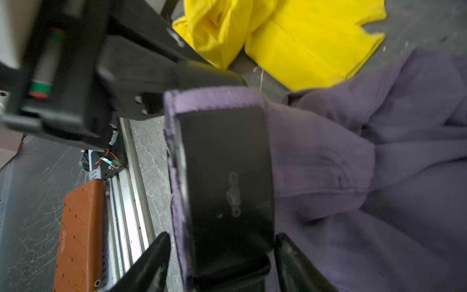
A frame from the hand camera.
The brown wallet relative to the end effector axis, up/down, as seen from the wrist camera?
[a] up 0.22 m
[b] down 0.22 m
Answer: b
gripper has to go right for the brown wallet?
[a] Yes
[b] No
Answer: b
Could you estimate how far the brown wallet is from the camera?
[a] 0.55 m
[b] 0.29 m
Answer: b
